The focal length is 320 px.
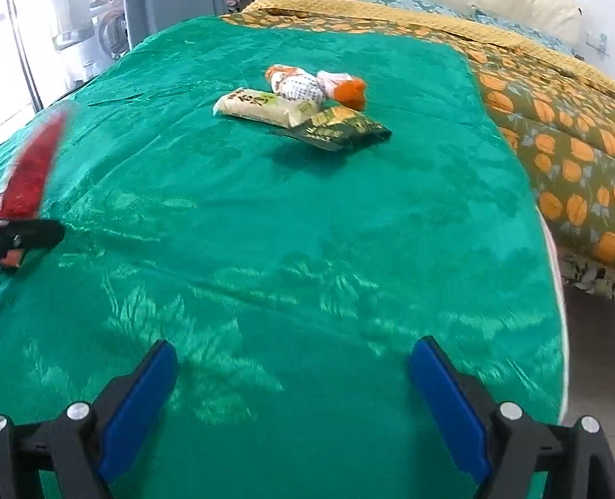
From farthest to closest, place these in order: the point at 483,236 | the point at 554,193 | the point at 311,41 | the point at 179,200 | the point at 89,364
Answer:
the point at 311,41
the point at 554,193
the point at 179,200
the point at 483,236
the point at 89,364

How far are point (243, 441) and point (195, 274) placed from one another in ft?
0.26

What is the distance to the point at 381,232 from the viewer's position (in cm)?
16.1

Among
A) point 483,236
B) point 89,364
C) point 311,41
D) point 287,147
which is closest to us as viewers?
point 89,364

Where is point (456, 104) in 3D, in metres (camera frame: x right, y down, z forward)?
(0.171, -0.166, 0.312)

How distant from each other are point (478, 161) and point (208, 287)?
21.1 cm

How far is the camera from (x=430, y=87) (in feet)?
1.15

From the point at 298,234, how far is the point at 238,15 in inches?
34.41

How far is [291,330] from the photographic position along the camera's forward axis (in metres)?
0.12

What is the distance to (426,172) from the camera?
203 millimetres

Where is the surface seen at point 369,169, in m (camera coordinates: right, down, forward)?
(0.041, -0.052, 0.204)

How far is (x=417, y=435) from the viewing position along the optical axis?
9.1cm

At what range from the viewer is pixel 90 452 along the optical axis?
0.05 meters

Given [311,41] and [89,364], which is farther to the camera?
[311,41]

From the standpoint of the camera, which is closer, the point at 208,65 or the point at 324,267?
the point at 324,267

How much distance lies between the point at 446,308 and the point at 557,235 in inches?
15.30

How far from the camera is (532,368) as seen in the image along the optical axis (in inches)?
3.88

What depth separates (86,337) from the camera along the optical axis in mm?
114

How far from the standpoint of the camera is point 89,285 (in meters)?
0.13

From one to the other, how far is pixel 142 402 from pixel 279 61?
45.2 centimetres

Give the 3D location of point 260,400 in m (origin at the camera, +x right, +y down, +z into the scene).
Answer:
(-0.016, 0.052, 0.101)

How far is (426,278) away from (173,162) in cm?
18.4

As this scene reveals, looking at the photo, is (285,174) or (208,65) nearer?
(285,174)
